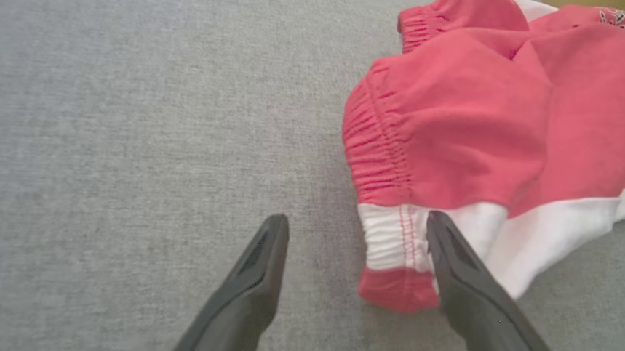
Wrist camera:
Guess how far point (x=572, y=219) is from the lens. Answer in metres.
Depth: 0.129 metres.
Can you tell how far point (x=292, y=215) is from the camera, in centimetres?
I'd say 14.2 centimetres.
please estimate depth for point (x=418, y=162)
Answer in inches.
4.6 inches from the camera.
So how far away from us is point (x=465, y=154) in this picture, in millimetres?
I'd say 113 millimetres.
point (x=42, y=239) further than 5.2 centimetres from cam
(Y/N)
Y
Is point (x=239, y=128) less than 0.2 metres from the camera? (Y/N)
Y
